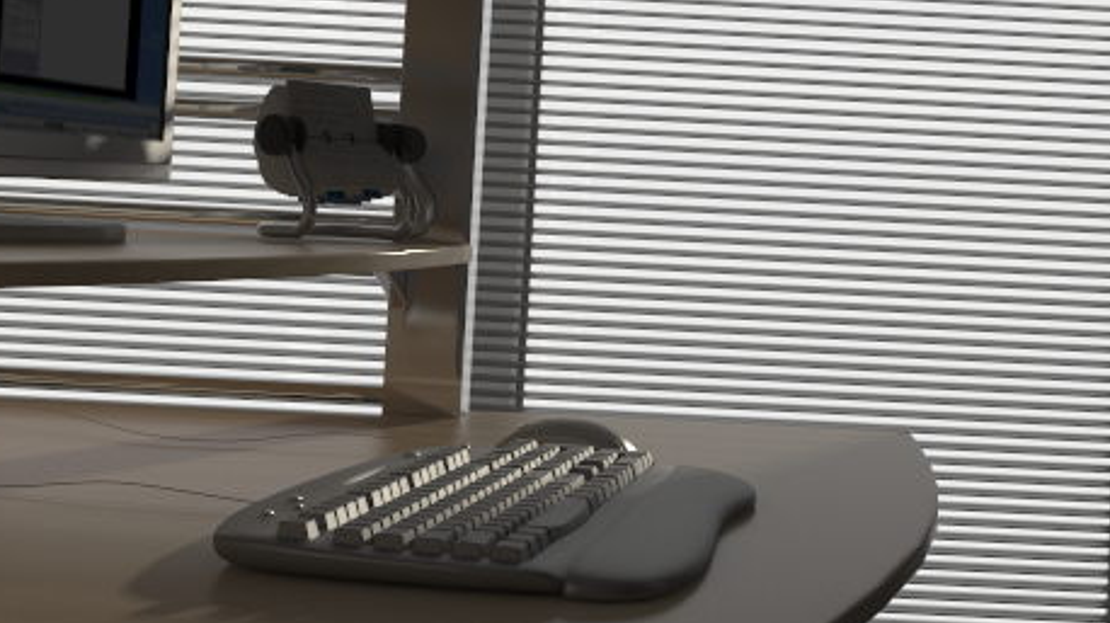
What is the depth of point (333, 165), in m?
1.828
